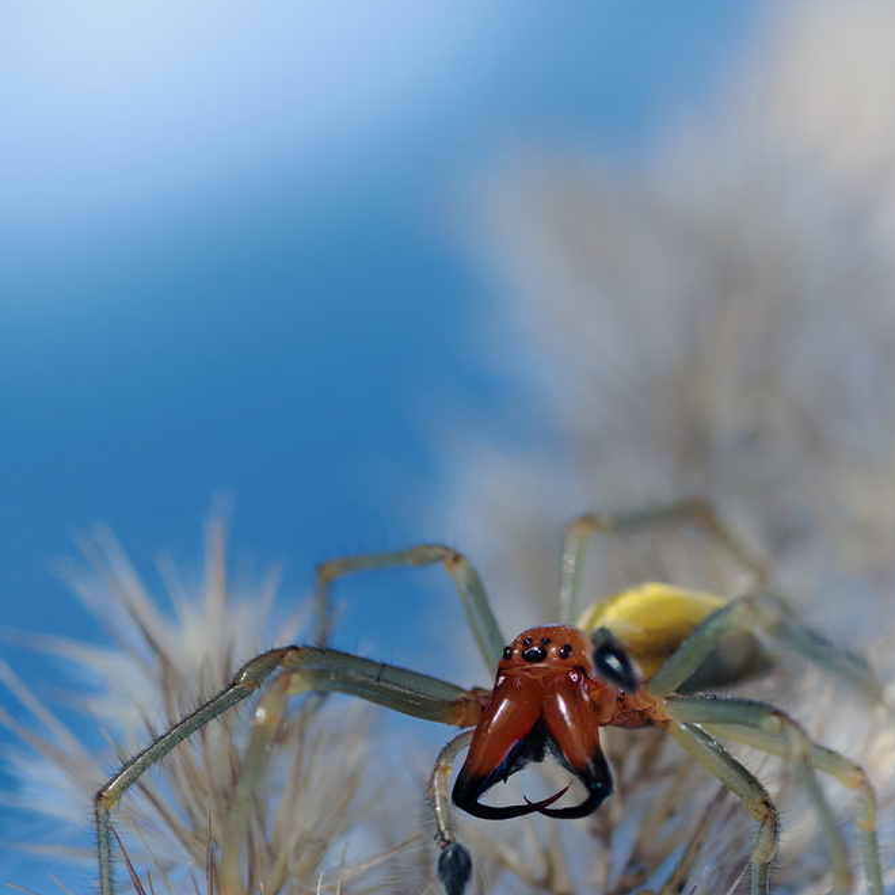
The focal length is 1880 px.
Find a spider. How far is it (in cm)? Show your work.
Location: (566, 723)
Edges: (132, 758), (865, 776)
Size in the image = sqrt((865 - 132)**2 + (776 - 758)**2) = 733 px
Actual size ~ 2.0 cm
Distance from the camera = focal length * actual size / size in the image = 1880 * 2.0 / 733 = 5.1 cm
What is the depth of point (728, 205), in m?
0.074
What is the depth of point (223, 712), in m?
0.049
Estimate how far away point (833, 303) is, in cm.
7.3
